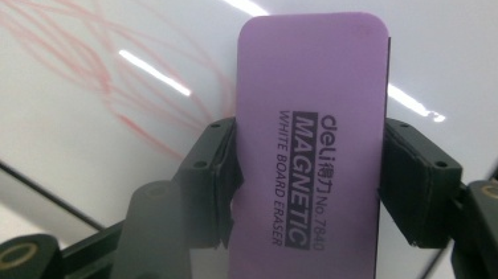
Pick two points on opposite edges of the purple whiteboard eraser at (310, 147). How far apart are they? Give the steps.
Real size ~ 4.2 cm
Edge pixels: (238, 144), (381, 150)
Size in pixels = sqrt((381 - 238)**2 + (150 - 144)**2) = 143 px
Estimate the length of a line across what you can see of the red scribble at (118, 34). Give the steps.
Real size ~ 4.6 cm
Edge pixels: (81, 86), (143, 2)
Size in pixels = sqrt((143 - 81)**2 + (86 - 2)**2) = 104 px
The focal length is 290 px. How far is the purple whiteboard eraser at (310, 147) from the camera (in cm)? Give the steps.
Depth = focal length * real size / size in pixels = 290 * 4.2 / 143 = 8.5 cm
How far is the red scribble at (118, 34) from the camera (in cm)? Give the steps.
Depth = focal length * real size / size in pixels = 290 * 4.6 / 104 = 12.8 cm
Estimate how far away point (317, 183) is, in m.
0.084
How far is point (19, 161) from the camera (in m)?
0.126
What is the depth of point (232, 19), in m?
0.125
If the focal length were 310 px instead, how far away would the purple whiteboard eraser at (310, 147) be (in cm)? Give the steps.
Depth = focal length * real size / size in pixels = 310 * 4.2 / 143 = 9.1 cm
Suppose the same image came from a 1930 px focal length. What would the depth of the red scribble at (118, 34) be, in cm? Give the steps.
Depth = focal length * real size / size in pixels = 1930 * 4.6 / 104 = 85.4 cm
